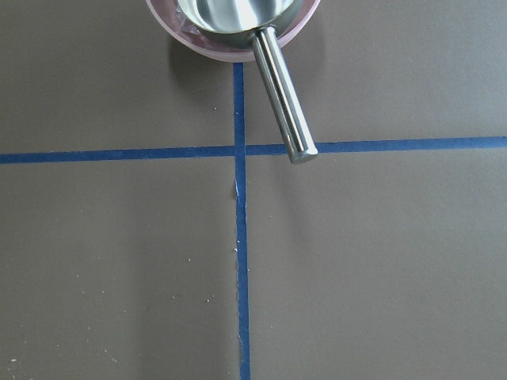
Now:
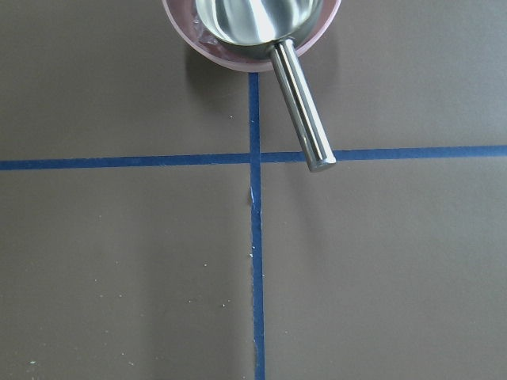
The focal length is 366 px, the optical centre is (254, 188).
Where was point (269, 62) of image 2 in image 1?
[251, 51]
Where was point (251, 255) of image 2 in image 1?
[236, 249]
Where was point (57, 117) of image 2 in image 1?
[36, 109]
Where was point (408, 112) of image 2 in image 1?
[395, 104]
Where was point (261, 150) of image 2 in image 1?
[246, 143]
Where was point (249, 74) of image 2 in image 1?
[233, 65]
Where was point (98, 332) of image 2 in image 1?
[81, 329]
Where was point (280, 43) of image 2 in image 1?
[262, 31]
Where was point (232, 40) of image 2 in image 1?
[212, 28]
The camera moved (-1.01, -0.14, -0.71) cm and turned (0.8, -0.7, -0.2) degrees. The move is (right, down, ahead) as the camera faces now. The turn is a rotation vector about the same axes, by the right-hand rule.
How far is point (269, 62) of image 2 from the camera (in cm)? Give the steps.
In image 1: (251, 51)
Lens distortion: small
Without the rotation = (251, 51) rotated by (-0.8, 0.7, 0.2) degrees = (256, 57)
Shift in x = 256 - 269 = -13 px
Pixels from centre = 256 - 254 = 2 px
Depth = (focal length · move right - pixels from centre · move ahead) / shift = (366 · (-1.01) - 2 · (-0.71)) / (-13) = (-369.66 - (-1.42)) / (-13) = -368.24 / (-13) = 28.3 cm
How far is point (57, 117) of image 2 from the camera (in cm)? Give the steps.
In image 1: (36, 109)
Lens distortion: small
Without the rotation = (36, 109) rotated by (-0.8, 0.7, 0.2) degrees = (43, 114)
Shift in x = 43 - 57 = -14 px
Pixels from centre = 43 - 254 = -211 px
Depth = (focal length · move right - pixels from centre · move ahead) / shift = (366 · (-1.01) - (-211) · (-0.71)) / (-14) = (-369.66 - 149.81) / (-14) = -519.47 / (-14) = 37.1 cm
